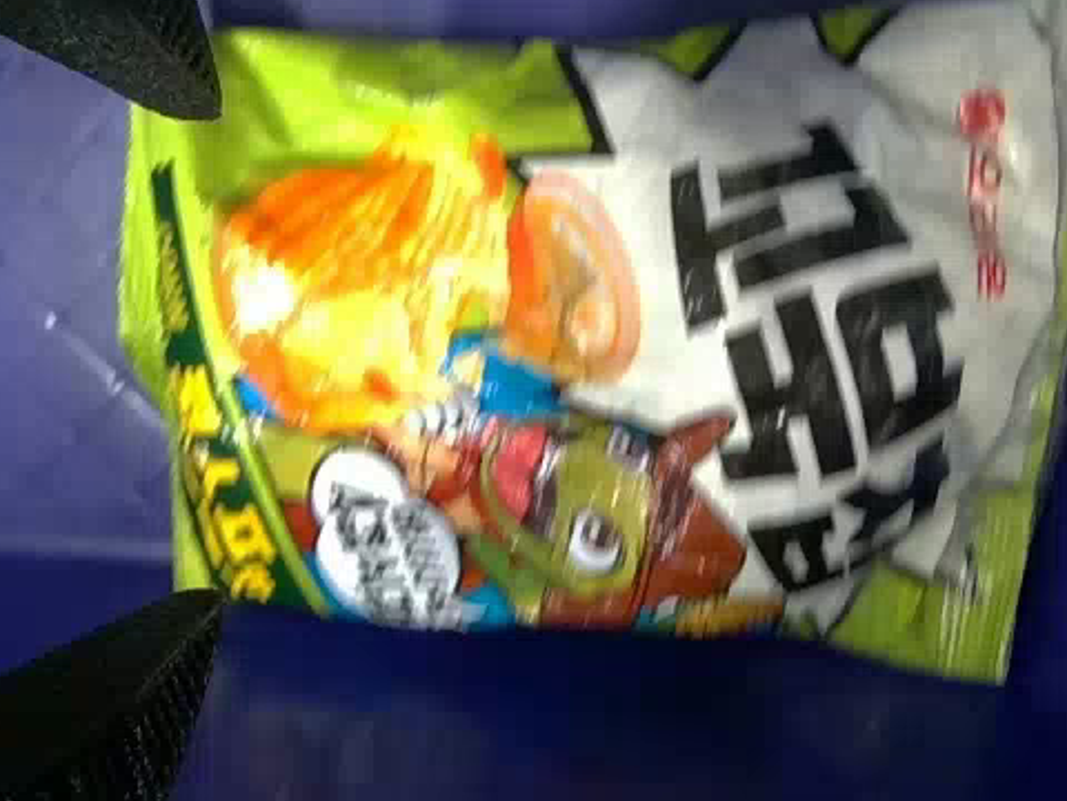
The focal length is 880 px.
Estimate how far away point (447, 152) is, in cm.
19.6
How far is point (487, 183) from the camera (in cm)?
19.4
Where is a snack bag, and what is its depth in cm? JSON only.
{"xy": [665, 334], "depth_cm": 19.0}
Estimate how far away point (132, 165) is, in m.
0.221
